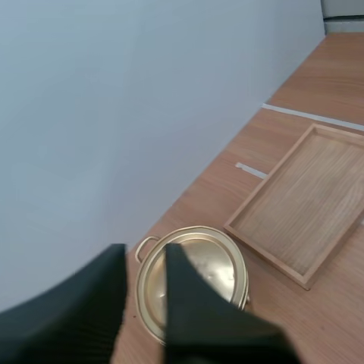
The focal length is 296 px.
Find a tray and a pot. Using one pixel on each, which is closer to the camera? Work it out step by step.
Tray: at (316, 197), depth ≈ 47.1 cm
Pot: at (214, 261), depth ≈ 41.5 cm
Depths: 41.5 < 47.1
Closer to the camera: pot
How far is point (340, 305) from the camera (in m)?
0.375
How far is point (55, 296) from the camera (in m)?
0.074
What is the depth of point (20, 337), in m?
0.053
